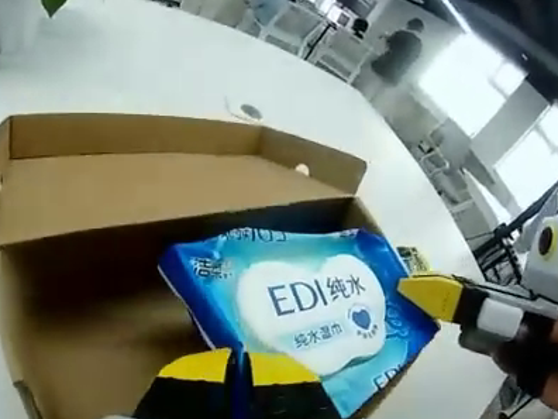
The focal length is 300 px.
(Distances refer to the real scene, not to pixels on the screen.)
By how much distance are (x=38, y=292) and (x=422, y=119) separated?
178.90 inches

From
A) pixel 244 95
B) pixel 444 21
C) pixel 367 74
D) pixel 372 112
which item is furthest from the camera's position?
pixel 444 21

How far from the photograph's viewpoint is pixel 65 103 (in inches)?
10.75

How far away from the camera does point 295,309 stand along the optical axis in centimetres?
14.5

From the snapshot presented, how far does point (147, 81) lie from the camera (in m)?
0.391

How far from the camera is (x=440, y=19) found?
376.1 centimetres

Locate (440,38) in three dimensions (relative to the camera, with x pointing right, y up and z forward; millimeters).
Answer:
(2794, 2792, 3827)

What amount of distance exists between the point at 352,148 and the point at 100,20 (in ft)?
2.077

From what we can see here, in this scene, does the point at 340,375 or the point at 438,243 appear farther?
the point at 438,243

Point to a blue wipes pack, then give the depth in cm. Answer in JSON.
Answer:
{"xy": [305, 304], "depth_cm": 15.0}

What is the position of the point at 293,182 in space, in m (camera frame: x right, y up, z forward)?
(0.014, 0.025, 0.283)

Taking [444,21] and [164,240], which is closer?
[164,240]

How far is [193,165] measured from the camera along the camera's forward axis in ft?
0.877

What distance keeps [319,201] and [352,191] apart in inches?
2.37

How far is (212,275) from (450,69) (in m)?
5.078

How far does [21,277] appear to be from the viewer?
0.108 m

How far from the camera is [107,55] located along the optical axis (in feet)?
1.262

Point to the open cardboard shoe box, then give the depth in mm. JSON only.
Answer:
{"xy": [79, 205], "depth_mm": 140}

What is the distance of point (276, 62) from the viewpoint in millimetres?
799
